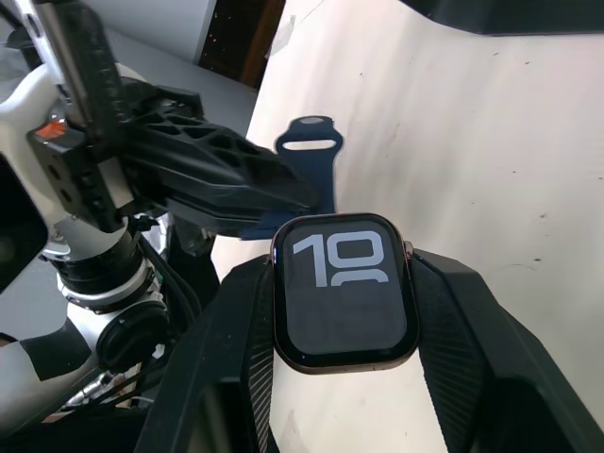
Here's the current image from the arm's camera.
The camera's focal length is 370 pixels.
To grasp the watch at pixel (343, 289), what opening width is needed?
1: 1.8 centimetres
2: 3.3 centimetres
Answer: 2
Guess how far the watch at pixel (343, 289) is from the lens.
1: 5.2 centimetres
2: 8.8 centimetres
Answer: 2
